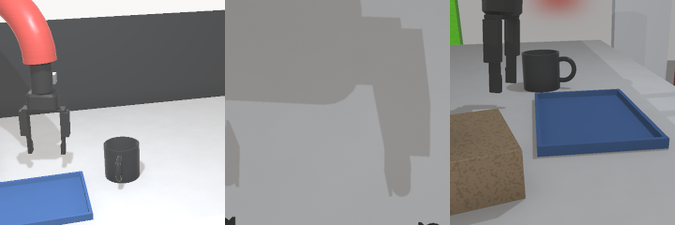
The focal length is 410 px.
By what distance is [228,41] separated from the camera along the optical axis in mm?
204

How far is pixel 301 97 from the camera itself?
0.660 feet

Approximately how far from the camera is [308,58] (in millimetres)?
202

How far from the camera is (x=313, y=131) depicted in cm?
20.0

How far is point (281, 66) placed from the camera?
20.2 centimetres

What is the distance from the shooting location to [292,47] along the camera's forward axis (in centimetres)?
20.3

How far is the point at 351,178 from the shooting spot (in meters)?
0.198

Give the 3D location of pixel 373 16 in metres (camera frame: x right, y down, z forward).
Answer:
(0.018, -0.047, 0.203)

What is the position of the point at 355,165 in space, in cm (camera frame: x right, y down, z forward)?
(0.9, 2.6, 19.8)

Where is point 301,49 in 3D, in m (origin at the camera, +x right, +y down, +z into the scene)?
(-0.018, -0.032, 0.203)

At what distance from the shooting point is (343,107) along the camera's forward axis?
200 mm

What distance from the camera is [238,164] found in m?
0.200
